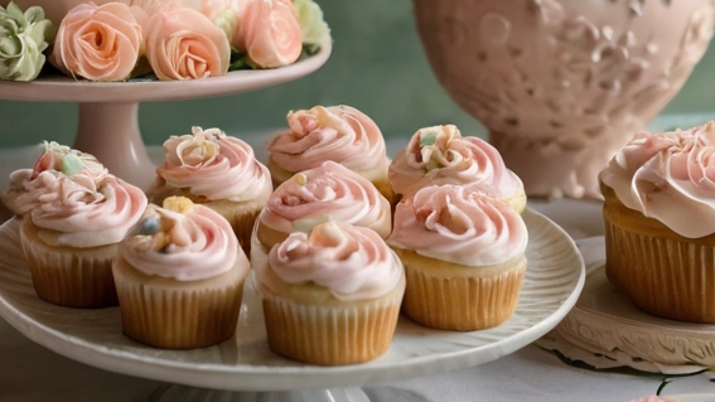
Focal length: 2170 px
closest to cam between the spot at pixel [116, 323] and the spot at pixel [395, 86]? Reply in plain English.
The spot at pixel [116, 323], I think.
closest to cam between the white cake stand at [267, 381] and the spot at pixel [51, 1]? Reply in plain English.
The white cake stand at [267, 381], I think.
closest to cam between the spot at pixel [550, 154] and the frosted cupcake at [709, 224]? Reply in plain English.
The frosted cupcake at [709, 224], I think.
